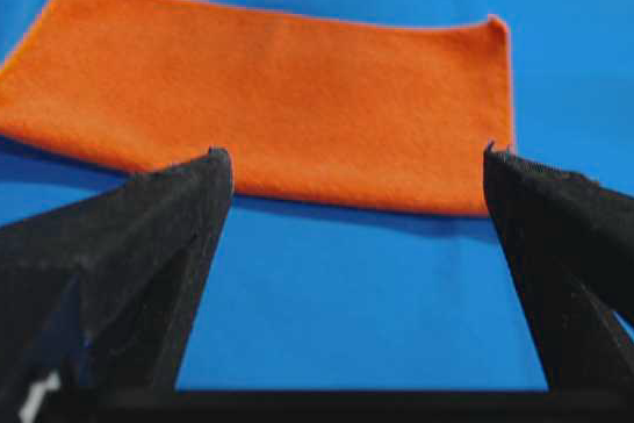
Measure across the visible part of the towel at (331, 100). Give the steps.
Actual size: about 29.9 cm
Opposite edges: (2, 64), (512, 121)
Apparent size = sqrt((512 - 2)^2 + (121 - 64)^2) = 513 px
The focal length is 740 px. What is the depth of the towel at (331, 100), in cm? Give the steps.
Depth = focal length * actual size / apparent size = 740 * 29.9 / 513 = 43.1 cm
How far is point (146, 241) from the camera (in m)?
0.111
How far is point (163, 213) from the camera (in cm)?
11.8
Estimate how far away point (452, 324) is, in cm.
34.7
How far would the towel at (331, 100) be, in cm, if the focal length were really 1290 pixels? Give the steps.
Depth = focal length * actual size / apparent size = 1290 * 29.9 / 513 = 75.2 cm
